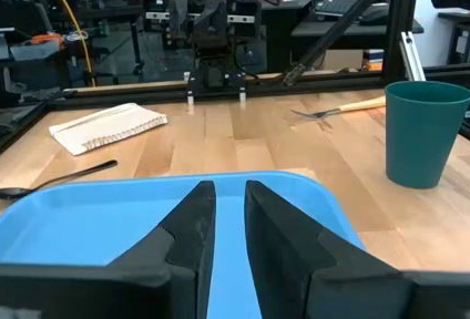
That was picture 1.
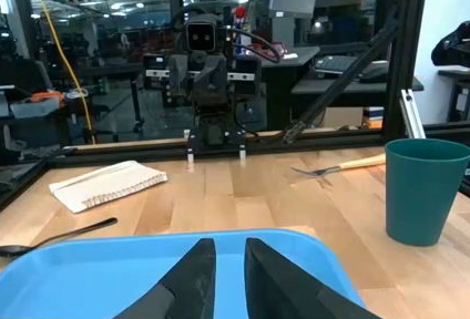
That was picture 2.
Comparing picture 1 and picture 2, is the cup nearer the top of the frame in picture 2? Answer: No.
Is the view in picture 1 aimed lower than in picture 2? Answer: Yes.
